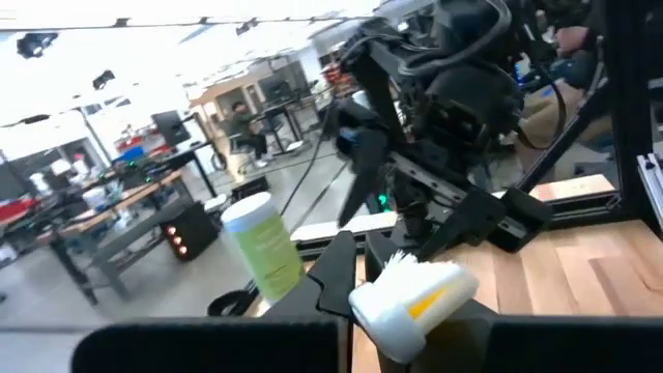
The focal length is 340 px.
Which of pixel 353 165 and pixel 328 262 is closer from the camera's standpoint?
pixel 328 262

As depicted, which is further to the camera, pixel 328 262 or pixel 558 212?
pixel 558 212

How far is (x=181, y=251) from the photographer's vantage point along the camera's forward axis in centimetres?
353.4

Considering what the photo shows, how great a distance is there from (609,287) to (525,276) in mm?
109

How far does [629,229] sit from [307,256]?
25.83 inches

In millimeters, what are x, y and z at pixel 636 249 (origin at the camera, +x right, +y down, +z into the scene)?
(473, 93, 517)

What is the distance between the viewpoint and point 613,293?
466 mm

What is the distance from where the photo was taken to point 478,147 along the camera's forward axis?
0.289 m

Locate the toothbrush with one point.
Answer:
(415, 295)

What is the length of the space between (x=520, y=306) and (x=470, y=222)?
1.078ft

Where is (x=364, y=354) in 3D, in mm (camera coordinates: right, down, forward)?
(50, 270, 546)

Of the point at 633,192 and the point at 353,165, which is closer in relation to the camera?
the point at 353,165

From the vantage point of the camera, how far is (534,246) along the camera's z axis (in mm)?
610

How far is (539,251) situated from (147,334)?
68.6 cm

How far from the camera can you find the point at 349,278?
0.234 feet

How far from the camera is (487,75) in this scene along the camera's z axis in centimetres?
28.1

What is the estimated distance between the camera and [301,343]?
35 mm

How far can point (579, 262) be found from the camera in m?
0.537
